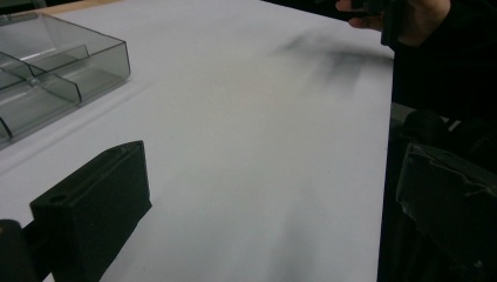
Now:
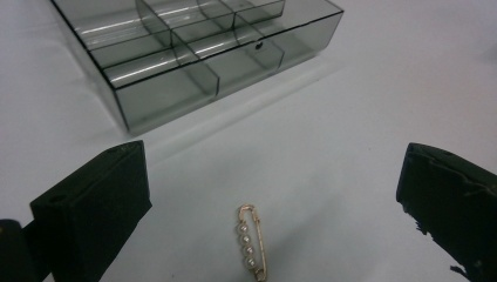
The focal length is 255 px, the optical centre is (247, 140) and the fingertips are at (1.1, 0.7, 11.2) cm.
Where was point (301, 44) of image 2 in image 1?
[108, 74]
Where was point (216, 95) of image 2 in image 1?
[12, 137]
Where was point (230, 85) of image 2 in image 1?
[33, 124]
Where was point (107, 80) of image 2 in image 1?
out of view
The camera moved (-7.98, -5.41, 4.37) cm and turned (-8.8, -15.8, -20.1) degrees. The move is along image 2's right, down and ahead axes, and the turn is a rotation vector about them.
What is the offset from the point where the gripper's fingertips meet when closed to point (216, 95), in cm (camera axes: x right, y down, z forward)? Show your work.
In image 1: (12, 137)
Lens distortion: small
With the camera's turn undone = (12, 137) rotated by (8.8, 15.8, 20.1) degrees = (130, 44)
Parallax in x = 130 - 216 = -86 px
Pixels from centre = 130 - 247 = -117 px
Depth = (focal length · move right - pixels from centre · move ahead) / parallax = (255 · (-7.98) - (-117) · 4.37) / (-86) = (-2034.9 - (-511.29)) / (-86) = -1523.61 / (-86) = 17.7 cm
Right of the camera = (x - centre x) · depth / focal length = (216 - 247) · 17.7 / 255 = -2.2 cm
Down from the camera = (y - centre y) · depth / focal length = (95 - 140) · 17.7 / 255 = -3.1 cm
Offset = (right, down, depth) - fingertips = (-2.2, -3.1, 17.7) - (1.1, 0.7, 11.2) = (-3.3, -3.8, 6.5) cm
Between the fingers? no
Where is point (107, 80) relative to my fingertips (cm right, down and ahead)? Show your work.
In image 1: out of view, so can't triangulate
Estimated depth ≈ 11.9 cm
Right of the camera = (x - centre x) · depth / focal length = (107 - 247) · 11.9 / 255 = -6.5 cm
Down from the camera = (y - centre y) · depth / focal length = (80 - 140) · 11.9 / 255 = -2.8 cm
Offset = (right, down, depth) - fingertips = (-6.5, -2.8, 11.9) - (1.1, 0.7, 11.2) = (-7.6, -3.5, 0.7) cm
Between the fingers? no
